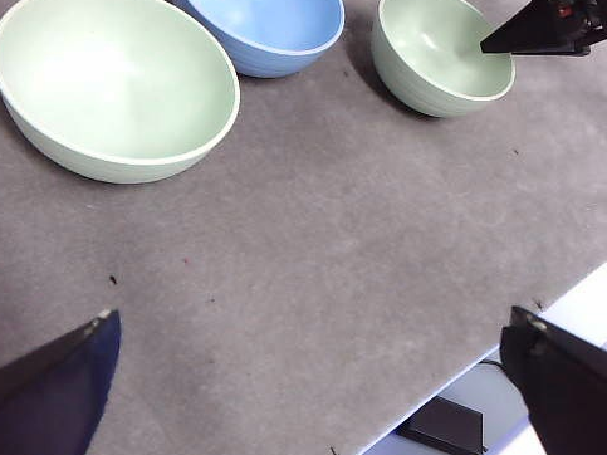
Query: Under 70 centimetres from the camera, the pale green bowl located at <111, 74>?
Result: Yes
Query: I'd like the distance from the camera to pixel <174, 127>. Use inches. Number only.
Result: 15.1
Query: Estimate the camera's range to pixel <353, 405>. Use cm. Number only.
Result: 34.4
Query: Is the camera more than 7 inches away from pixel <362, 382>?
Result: Yes
